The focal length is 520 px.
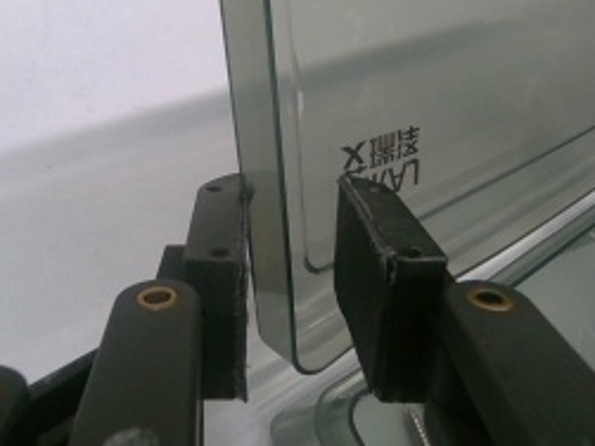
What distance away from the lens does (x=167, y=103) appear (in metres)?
0.160

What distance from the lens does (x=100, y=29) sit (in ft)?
0.527

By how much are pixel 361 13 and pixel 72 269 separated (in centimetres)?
9.3

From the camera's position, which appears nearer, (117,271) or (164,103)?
(117,271)

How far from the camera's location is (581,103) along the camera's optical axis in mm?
185

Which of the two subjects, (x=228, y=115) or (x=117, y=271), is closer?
(x=117, y=271)

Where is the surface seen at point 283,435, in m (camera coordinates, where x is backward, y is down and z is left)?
(-0.117, 0.048, 0.004)

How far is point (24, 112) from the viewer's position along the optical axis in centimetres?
13.8

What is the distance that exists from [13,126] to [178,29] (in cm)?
6.9

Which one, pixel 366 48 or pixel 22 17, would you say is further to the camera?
pixel 22 17

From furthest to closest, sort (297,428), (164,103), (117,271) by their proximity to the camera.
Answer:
(164,103), (117,271), (297,428)

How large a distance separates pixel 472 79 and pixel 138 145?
0.316 feet

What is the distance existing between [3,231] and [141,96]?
0.060m

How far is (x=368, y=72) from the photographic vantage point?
0.117 m

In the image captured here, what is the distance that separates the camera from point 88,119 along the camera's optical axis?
146mm

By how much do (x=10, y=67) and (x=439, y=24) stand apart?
11.9cm

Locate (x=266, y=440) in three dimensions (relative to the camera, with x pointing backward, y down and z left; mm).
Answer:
(-130, 54, 8)

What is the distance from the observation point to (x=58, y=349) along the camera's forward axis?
118 millimetres

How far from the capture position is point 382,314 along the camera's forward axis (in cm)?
7.5

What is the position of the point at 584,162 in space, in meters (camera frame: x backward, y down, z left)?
(-0.194, -0.022, -0.101)

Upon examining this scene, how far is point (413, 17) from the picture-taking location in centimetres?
12.2

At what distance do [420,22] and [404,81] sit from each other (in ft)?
0.046

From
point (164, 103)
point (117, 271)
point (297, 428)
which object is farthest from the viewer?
point (164, 103)
